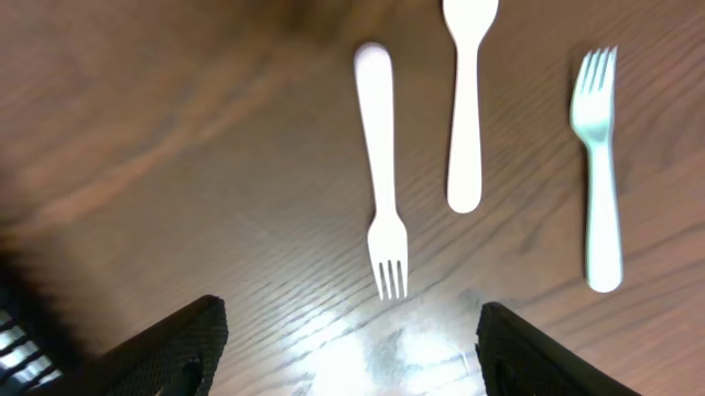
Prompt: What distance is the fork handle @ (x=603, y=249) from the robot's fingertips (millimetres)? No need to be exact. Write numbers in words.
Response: two hundred twenty-eight millimetres

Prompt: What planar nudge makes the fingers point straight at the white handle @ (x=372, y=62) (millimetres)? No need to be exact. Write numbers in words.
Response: right by thirteen millimetres, then up by fifty-five millimetres

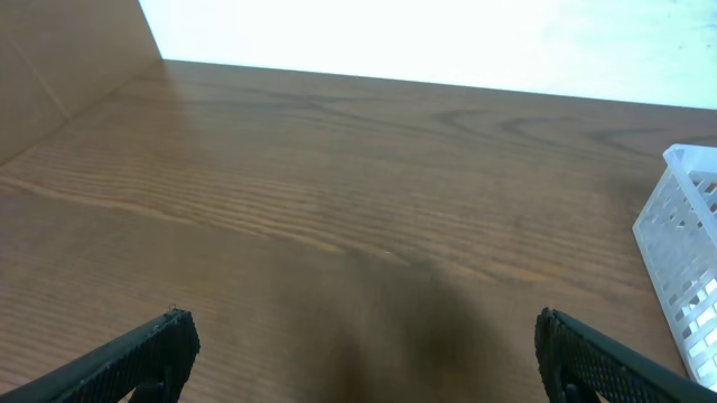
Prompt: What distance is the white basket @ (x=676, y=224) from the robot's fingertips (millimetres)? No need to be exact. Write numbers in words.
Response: three hundred twelve millimetres

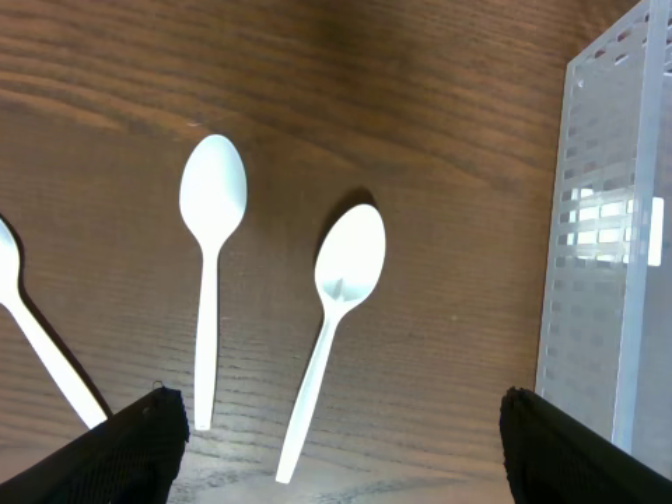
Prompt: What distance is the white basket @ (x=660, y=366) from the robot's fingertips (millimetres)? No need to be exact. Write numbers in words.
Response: three hundred one millimetres

